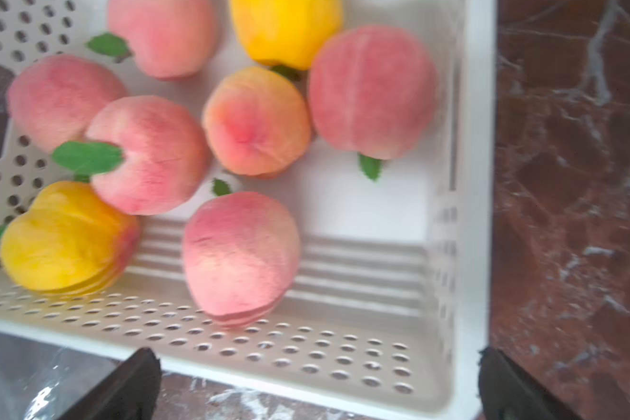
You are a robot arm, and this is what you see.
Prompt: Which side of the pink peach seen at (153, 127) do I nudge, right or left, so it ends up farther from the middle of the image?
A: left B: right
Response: B

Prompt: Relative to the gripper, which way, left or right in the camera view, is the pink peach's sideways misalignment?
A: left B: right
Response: A

